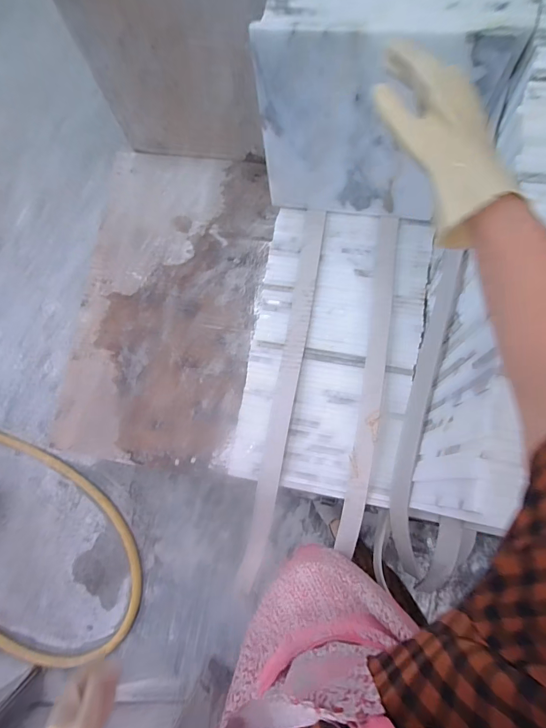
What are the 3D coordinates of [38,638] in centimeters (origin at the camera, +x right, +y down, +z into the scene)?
(-78.5, 92.1, 120.8)

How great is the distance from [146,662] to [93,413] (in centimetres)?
84.6

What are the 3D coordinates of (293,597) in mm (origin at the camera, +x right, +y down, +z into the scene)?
(36, 412, 634)

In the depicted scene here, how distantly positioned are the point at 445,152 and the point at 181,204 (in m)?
0.959

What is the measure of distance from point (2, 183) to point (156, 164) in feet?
2.442

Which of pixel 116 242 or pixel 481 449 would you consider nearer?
pixel 481 449

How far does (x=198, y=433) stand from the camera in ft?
3.308

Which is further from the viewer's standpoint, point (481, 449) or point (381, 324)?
point (381, 324)

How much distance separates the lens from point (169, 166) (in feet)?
3.716

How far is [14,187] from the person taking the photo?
4.615ft

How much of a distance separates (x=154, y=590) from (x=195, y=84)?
4.886 feet

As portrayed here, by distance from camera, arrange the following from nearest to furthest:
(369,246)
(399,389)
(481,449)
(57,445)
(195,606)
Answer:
(481,449) < (399,389) < (369,246) < (57,445) < (195,606)

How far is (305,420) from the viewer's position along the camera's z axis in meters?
0.665

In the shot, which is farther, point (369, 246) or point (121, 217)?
point (121, 217)

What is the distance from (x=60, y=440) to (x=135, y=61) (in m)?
1.010

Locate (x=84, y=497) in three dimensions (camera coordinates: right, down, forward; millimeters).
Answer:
(-651, 463, 1247)

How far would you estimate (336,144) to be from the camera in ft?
1.833

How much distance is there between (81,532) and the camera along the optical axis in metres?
1.245

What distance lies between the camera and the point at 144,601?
3.911 ft

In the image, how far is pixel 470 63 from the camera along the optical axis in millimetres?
420

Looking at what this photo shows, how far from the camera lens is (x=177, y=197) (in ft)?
3.613

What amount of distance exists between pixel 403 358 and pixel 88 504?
116.8cm

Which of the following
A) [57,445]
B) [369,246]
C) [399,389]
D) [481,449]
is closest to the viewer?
[481,449]
